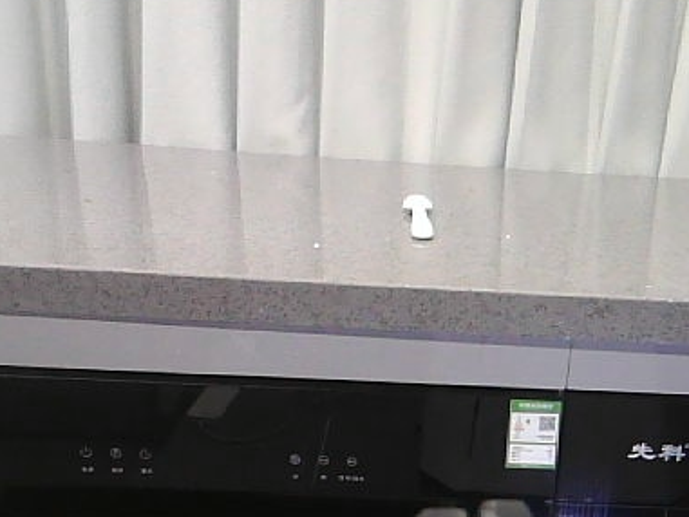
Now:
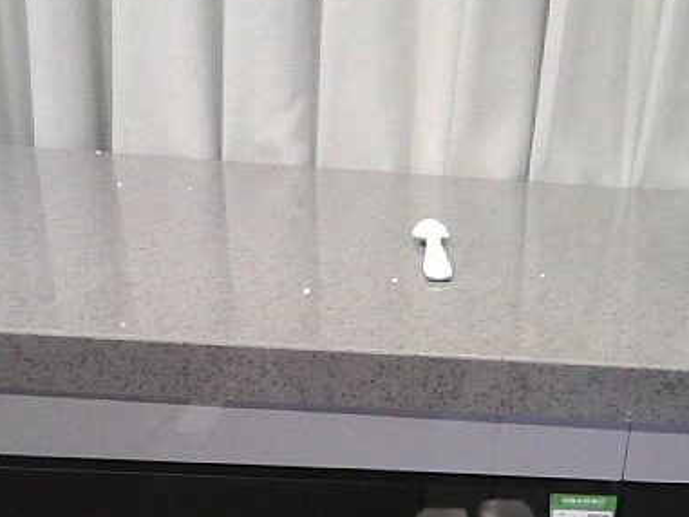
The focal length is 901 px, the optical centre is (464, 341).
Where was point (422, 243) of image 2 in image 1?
[409, 212]
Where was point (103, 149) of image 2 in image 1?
[133, 141]
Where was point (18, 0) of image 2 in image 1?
[59, 13]
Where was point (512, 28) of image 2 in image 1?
[489, 35]
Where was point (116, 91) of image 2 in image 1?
[145, 91]
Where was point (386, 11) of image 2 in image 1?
[379, 21]
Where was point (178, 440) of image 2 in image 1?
[218, 356]
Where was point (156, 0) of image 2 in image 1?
[181, 13]
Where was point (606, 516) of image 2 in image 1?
[554, 417]
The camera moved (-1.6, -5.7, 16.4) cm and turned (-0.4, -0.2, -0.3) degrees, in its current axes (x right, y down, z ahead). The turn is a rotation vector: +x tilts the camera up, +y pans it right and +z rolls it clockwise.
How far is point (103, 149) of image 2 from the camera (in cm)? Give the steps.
Same point in image 1: (133, 141)
Lens distortion: small
Without the rotation = (133, 141) rotated by (0.4, 0.2, 0.3) degrees = (137, 133)
Shift in x = 137 - 103 = 34 px
Pixels from centre = 137 - 464 = -327 px
Depth = (focal length * move right - pixels from centre * move ahead) / shift = (901 * (-1.6) - (-327) * 16.4) / 34 = (-1441.6 - (-5362.8)) / 34 = 3921.2 / 34 = 115.3 cm
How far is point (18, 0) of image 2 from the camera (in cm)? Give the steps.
Same point in image 1: (59, 13)
Lens distortion: small
Without the rotation = (59, 13) rotated by (0.4, 0.2, 0.3) degrees = (63, 4)
Shift in x = 63 - 18 = 45 px
Pixels from centre = 63 - 464 = -401 px
Depth = (focal length * move right - pixels from centre * move ahead) / shift = (901 * (-1.6) - (-401) * 16.4) / 45 = (-1441.6 - (-6576.4)) / 45 = 5134.8 / 45 = 114.1 cm
